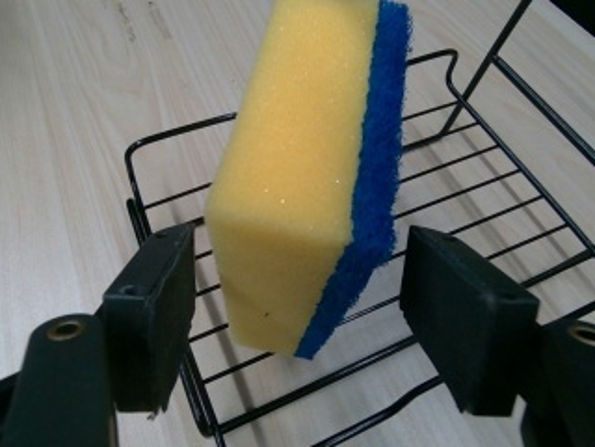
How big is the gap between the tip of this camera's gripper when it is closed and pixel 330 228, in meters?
0.039

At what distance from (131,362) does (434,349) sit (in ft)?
0.207

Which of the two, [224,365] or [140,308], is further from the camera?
[224,365]

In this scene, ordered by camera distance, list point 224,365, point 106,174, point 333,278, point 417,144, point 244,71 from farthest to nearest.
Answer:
point 244,71 → point 417,144 → point 106,174 → point 224,365 → point 333,278

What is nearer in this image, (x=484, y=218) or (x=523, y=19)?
(x=484, y=218)

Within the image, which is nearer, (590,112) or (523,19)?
(590,112)

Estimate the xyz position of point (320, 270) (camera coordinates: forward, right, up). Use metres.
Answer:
(0.086, 0.005, -0.010)

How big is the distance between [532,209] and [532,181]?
4.0 cm

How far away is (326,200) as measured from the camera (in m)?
0.077

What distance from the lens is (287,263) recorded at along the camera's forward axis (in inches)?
3.38

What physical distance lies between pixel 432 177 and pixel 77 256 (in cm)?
21.6

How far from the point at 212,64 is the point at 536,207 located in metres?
0.238

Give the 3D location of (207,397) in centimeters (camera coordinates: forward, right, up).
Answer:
(15.4, -3.5, -6.8)

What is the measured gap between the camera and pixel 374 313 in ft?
0.710

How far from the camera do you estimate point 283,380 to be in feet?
0.639

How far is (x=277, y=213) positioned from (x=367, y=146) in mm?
24

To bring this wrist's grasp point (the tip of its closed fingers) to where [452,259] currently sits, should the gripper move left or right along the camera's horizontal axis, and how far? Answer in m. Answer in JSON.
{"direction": "right", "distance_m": 0.033}

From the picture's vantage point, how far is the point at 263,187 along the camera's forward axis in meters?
0.077

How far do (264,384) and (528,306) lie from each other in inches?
5.80

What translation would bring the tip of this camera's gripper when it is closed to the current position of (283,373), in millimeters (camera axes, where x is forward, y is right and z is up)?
(84, -5, -66)

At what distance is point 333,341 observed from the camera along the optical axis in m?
0.207

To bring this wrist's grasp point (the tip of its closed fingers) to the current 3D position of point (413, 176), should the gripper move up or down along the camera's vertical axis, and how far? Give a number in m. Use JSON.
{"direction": "up", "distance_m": 0.036}

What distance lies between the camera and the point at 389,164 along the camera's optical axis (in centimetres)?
8.2

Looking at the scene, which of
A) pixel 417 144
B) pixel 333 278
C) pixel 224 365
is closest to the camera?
pixel 333 278

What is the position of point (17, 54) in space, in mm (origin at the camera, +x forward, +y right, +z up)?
(285, -212, 128)

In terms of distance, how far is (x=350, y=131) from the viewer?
0.085m

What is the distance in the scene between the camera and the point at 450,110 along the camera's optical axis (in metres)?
0.291
